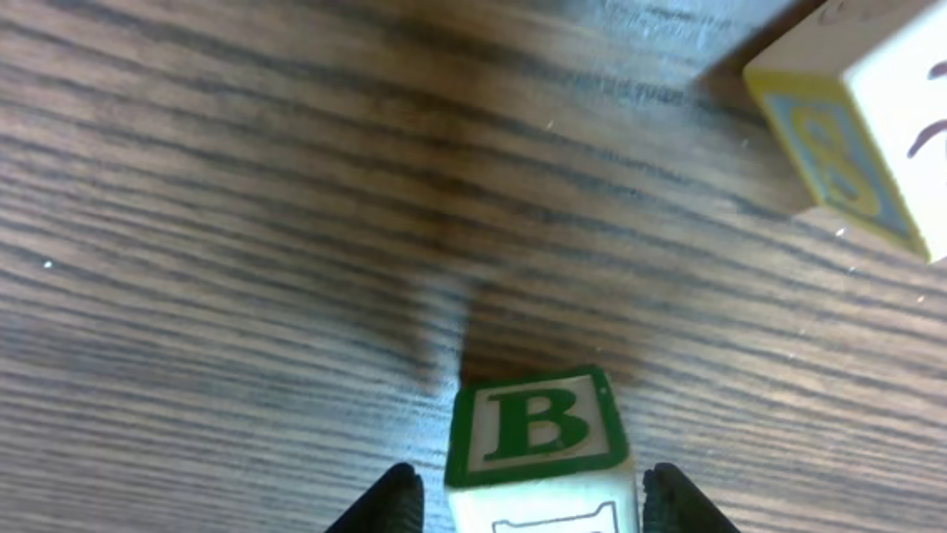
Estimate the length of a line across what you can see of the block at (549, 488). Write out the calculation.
Real size: about 2.8 cm
Edges: (450, 498), (633, 481)
Size in the image = sqrt((633 - 450)^2 + (498 - 481)^2) = 184 px
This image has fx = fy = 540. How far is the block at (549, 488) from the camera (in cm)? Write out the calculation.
Distance = focal length * real size / size in the image = 540 * 2.8 / 184 = 8.2 cm
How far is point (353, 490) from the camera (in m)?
0.12
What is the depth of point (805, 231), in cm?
9.8
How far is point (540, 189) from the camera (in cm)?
9.4
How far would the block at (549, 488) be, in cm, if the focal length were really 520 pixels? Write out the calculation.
Distance = focal length * real size / size in the image = 520 * 2.8 / 184 = 7.9 cm
